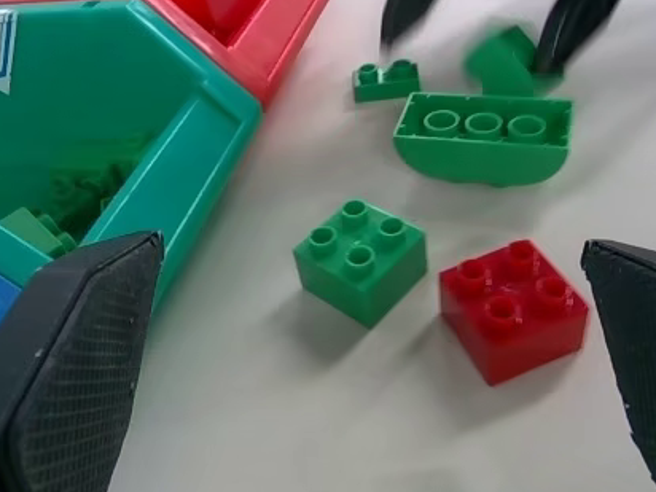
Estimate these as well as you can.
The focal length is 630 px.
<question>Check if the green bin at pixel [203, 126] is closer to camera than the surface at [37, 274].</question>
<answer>nope</answer>
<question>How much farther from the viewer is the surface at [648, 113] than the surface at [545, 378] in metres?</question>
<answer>approximately 0.074 m</answer>
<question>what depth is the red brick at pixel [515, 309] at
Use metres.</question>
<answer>approximately 0.176 m</answer>
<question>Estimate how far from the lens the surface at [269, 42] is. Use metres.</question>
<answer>approximately 0.279 m</answer>
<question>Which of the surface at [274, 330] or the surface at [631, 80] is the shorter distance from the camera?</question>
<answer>the surface at [274, 330]</answer>
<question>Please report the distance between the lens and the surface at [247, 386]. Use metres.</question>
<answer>approximately 0.204 m</answer>
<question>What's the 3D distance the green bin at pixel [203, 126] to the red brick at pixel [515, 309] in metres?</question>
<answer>approximately 0.130 m</answer>
